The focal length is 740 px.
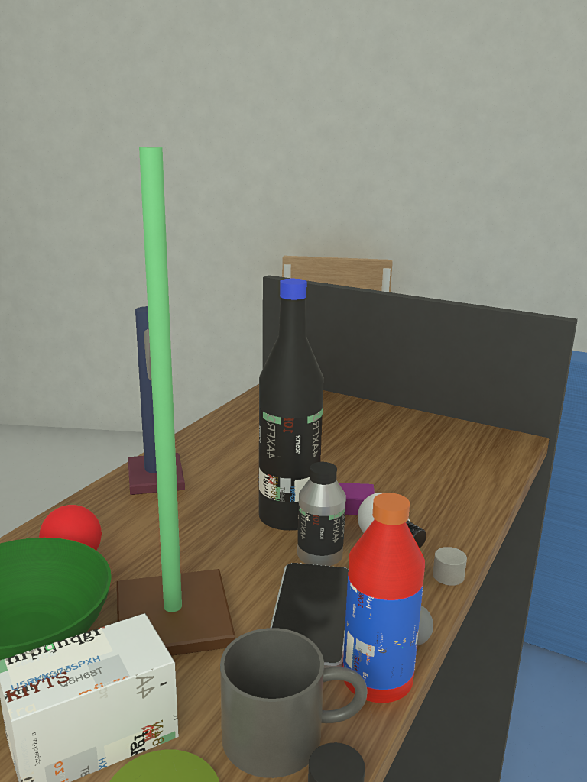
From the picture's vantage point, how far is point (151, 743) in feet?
1.947

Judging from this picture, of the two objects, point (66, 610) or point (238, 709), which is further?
point (66, 610)

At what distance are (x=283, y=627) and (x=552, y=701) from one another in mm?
1439

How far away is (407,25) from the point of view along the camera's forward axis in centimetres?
263.4

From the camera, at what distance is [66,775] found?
1.837 feet

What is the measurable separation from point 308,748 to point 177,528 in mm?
230

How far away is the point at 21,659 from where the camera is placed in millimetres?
576

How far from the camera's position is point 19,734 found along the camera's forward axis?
526 mm

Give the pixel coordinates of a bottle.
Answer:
(321, 517)

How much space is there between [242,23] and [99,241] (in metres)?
1.008

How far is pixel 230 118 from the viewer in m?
2.803

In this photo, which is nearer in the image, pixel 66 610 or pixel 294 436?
pixel 66 610

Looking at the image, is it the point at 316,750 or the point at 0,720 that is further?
the point at 0,720

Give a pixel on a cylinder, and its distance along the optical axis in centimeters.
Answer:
[449, 566], 79.6 centimeters

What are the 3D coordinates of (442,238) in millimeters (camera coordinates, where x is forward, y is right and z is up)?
(2895, 587, 599)

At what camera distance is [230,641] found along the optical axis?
702 mm

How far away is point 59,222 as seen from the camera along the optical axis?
3.008 m

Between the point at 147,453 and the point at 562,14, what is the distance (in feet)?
7.885

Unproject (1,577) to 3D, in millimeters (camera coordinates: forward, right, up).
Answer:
(753, -299, -191)
